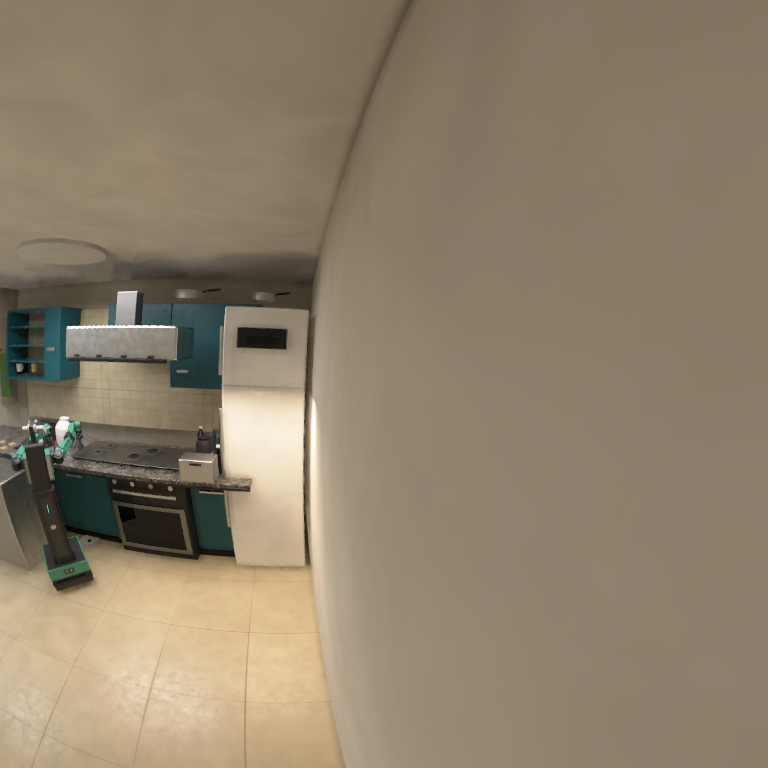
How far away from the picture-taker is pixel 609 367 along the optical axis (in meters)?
0.098

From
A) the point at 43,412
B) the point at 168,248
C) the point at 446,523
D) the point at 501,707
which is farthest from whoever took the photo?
the point at 43,412

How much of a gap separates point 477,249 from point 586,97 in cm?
11.6

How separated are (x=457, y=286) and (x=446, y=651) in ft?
0.887

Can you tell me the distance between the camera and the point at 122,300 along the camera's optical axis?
2150mm

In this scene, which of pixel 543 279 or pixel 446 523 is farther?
pixel 446 523

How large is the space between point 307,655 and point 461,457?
7.531 ft

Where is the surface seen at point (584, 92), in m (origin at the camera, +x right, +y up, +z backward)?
(0.088, 0.128, -0.086)

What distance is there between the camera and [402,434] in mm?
322

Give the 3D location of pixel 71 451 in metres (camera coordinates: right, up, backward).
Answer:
(-2.951, -0.637, -2.093)

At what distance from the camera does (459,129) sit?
20.3 cm

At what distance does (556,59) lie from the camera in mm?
93

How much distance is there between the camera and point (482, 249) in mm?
184

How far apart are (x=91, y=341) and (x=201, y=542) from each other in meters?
2.008

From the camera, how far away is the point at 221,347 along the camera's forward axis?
7.113 ft

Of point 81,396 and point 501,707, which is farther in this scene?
point 81,396

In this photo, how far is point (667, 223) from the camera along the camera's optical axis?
0.069 m

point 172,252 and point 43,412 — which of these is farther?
point 43,412

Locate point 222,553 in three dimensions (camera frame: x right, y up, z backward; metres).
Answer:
(-1.483, -1.556, -2.519)

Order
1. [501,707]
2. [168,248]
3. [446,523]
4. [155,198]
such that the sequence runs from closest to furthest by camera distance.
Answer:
[501,707] → [446,523] → [155,198] → [168,248]

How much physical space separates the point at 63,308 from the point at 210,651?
3.714 metres

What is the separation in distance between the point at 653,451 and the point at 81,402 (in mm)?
4807

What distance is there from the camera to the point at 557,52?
0.090 metres
